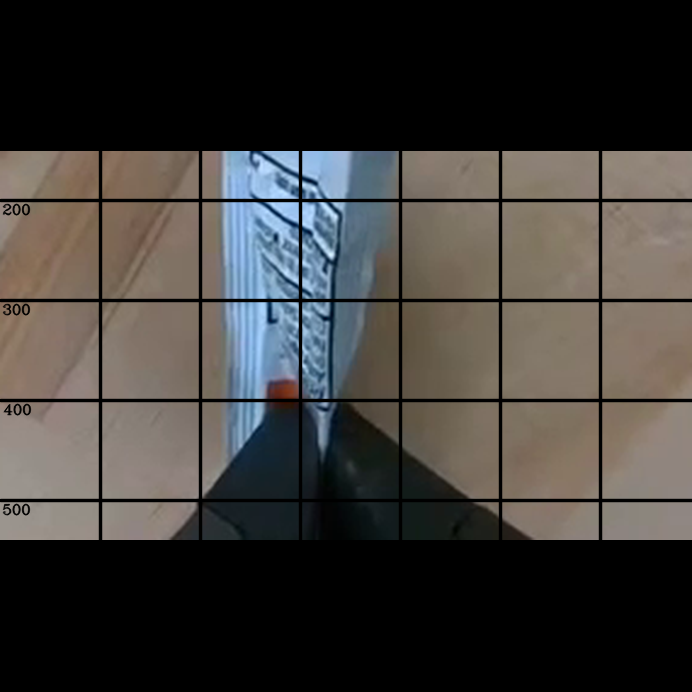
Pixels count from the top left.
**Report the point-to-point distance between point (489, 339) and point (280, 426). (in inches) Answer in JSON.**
{"value_in": 1.0}

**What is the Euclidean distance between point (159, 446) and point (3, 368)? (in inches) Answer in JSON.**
{"value_in": 0.8}

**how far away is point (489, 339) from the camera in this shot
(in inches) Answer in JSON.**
{"value_in": 3.8}

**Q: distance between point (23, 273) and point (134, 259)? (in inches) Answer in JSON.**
{"value_in": 0.5}

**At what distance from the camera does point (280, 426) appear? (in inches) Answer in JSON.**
{"value_in": 3.7}

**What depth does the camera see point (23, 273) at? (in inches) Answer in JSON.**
{"value_in": 3.4}

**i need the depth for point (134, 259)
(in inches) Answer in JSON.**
{"value_in": 3.4}

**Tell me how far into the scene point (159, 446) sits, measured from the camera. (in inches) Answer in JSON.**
{"value_in": 3.8}

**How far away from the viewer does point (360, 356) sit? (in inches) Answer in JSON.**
{"value_in": 3.8}

